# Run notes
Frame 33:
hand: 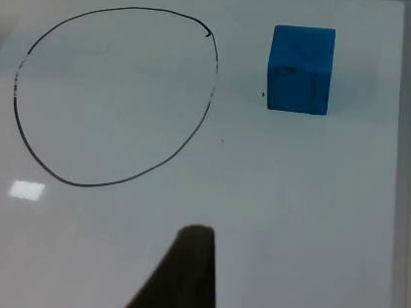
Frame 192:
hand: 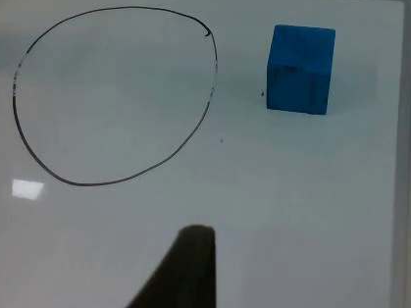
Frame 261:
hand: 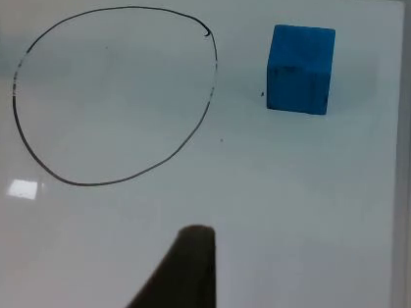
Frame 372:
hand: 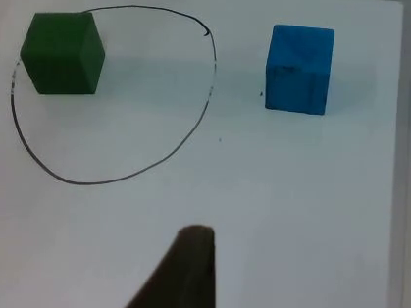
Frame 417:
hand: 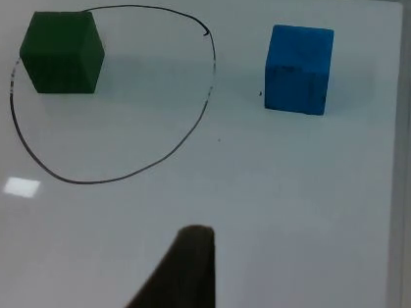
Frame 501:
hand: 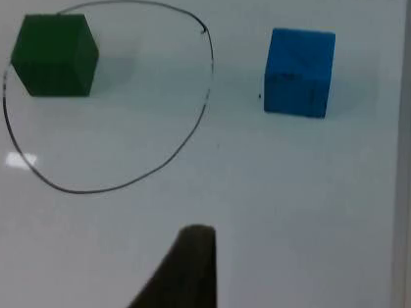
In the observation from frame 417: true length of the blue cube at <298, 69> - 0.07m
